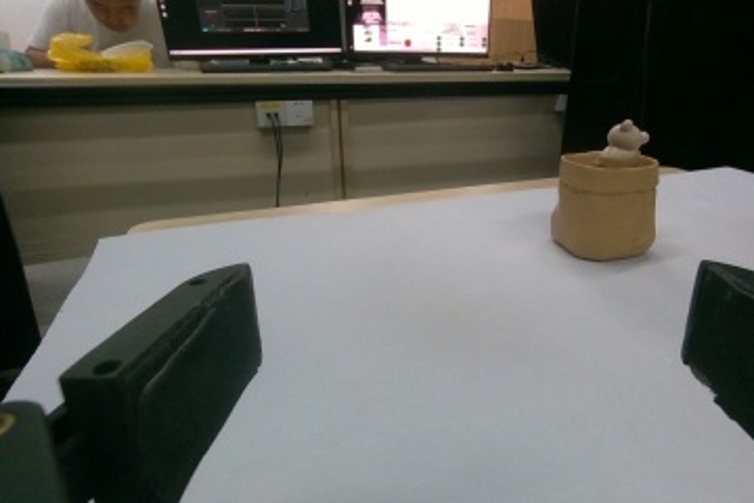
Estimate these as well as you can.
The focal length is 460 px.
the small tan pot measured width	74mm
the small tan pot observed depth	360mm
